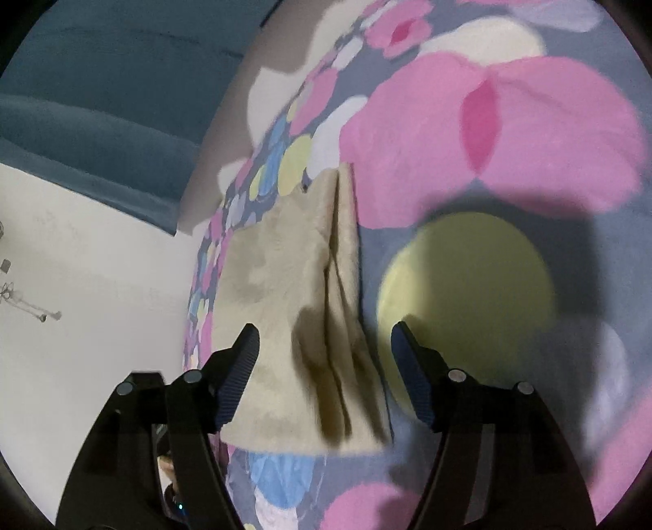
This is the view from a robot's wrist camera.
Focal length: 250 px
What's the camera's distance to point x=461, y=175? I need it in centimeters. Estimated at 11.7 cm.
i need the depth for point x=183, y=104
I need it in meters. Roughly 0.439 m from the viewpoint.
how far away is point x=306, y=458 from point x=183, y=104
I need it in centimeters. About 68.2 cm, straight-line.
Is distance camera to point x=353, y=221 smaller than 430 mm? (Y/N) Y
